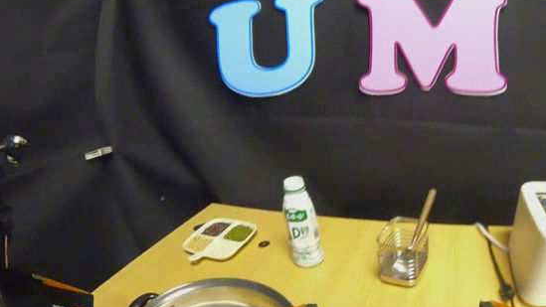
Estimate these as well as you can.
**Question:** Find the difference in distance from the camera, the point at [312, 255] versus the pot @ [198, 305].
Options: 14 cm | 27 cm
**Answer:** 14 cm

**Question:** Give me the direct distance from the pot @ [198, 305] to the point at [288, 51].
Options: 373 cm | 70 cm | 214 cm | 123 cm
**Answer:** 70 cm

**Question:** Find the distance between the point at [168, 112] and the camera.
Options: 98 cm | 219 cm | 65 cm | 146 cm
**Answer:** 98 cm

**Question:** Who's closer to the camera, the point at [288, 51] or the point at [350, 280]?
Options: the point at [350, 280] | the point at [288, 51]
**Answer:** the point at [350, 280]

**Question:** What is the direct line distance between the point at [333, 131] and the point at [365, 196]?
Options: 23 cm | 12 cm | 6 cm | 3 cm
**Answer:** 23 cm

**Question:** What's the z-distance of the point at [333, 131] from the camera?
Options: 86 cm | 54 cm | 34 cm | 137 cm
**Answer:** 86 cm

**Question:** What's the depth of the point at [178, 12] in this frame?
Options: 93 cm | 31 cm | 54 cm
**Answer:** 93 cm

